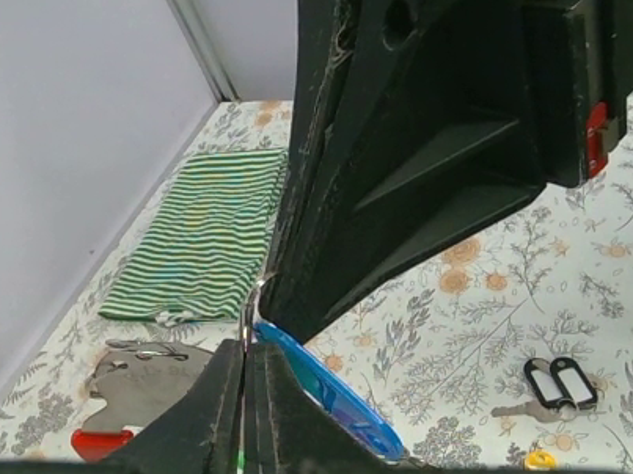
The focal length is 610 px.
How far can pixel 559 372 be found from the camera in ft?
1.67

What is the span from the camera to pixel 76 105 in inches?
31.14

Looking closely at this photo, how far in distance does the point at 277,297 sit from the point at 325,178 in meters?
0.03

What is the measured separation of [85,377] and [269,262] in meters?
0.60

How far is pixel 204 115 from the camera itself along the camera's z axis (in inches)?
39.72

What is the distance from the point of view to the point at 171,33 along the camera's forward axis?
0.93 metres

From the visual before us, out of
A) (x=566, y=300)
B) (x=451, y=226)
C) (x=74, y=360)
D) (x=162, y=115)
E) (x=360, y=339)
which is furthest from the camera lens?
(x=162, y=115)

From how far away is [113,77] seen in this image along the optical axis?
843 mm

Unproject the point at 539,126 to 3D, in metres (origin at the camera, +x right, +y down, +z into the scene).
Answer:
(0.054, -0.027, 0.156)

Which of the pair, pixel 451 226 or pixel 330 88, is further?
pixel 451 226

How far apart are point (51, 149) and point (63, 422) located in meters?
0.35

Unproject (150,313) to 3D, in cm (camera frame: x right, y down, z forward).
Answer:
(-19.4, 8.9, 69.5)

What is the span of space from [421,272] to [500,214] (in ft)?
1.54

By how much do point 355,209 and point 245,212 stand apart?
2.013ft

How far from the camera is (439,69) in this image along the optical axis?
150 mm

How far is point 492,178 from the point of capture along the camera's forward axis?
6.74 inches

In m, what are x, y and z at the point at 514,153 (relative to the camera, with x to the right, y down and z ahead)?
(0.050, -0.021, 0.162)

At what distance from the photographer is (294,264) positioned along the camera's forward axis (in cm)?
15.0

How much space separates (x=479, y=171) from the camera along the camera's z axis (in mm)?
171

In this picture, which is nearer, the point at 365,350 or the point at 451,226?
the point at 451,226

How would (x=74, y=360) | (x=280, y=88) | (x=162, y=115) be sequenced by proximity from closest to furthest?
1. (x=74, y=360)
2. (x=162, y=115)
3. (x=280, y=88)

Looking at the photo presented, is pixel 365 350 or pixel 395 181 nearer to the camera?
pixel 395 181

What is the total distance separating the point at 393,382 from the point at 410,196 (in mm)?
420
